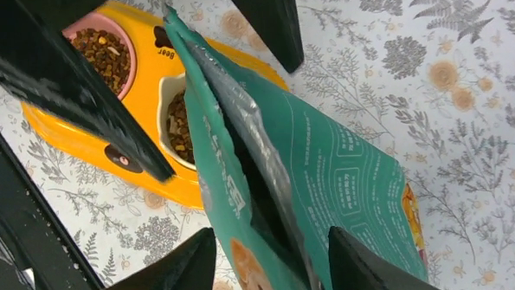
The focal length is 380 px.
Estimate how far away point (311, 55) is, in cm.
50.2
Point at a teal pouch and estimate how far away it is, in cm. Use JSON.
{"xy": [312, 196], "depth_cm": 21.8}
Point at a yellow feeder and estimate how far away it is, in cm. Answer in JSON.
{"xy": [158, 82], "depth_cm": 44.9}
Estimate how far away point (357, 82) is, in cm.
50.0
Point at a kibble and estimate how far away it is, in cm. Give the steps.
Position in the image: (98, 43)
Opposite edges: (85, 29), (126, 77)
Apparent size = √((126 - 85)² + (77 - 29)²) = 63 px
True size ≈ 8.2 cm
Distance = focal length × true size / apparent size = 380 × 8.2 / 63 = 49.5 cm
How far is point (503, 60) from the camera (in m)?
0.507
